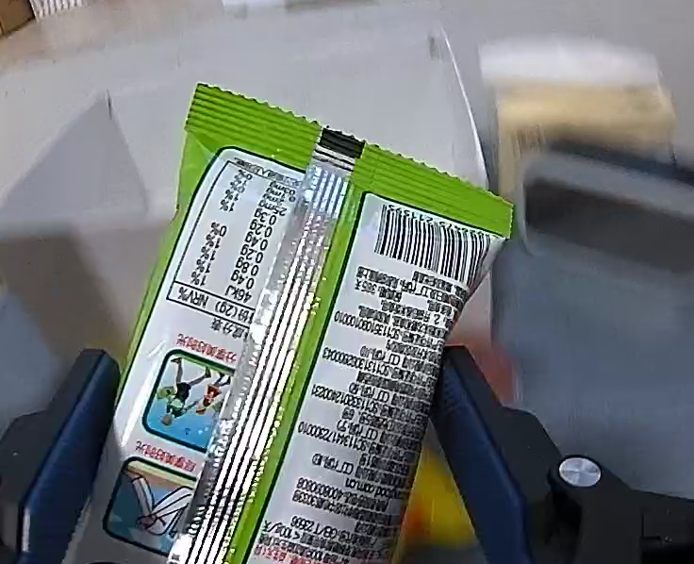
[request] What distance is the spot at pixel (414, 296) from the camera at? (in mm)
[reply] ~113 millimetres
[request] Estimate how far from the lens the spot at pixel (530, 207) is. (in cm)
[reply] ~36.3 centimetres
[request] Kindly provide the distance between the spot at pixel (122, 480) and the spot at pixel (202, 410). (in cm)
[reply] ~1.9 centimetres
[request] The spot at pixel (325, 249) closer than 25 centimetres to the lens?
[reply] Yes
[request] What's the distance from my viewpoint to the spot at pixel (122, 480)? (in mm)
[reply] ~93 millimetres
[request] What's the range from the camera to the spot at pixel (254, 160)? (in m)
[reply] ~0.114 metres
